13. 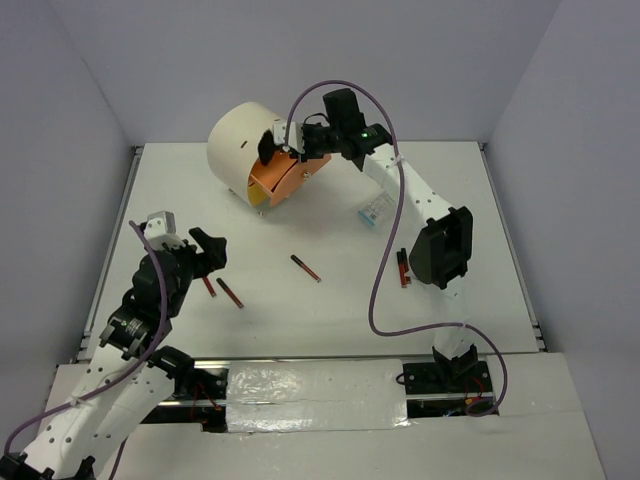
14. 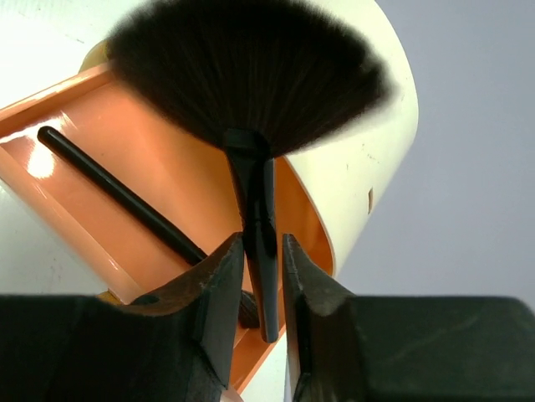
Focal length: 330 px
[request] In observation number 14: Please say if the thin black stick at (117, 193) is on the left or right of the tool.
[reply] Left, no doubt.
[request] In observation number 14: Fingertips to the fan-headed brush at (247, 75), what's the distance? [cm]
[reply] That's about 7.9cm.
